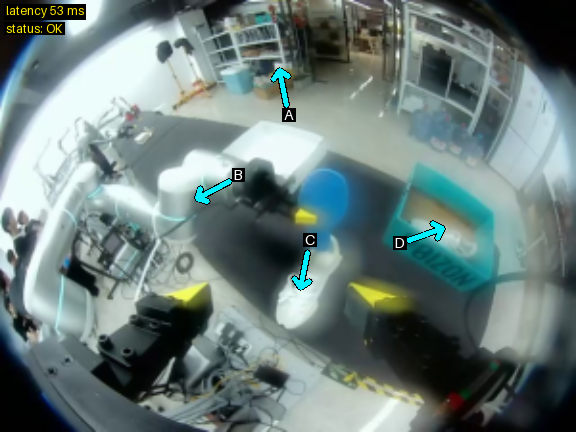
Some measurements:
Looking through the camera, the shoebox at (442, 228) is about 46 centimetres away.
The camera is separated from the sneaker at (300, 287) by 45 centimetres.
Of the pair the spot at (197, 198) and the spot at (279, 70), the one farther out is the spot at (279, 70).
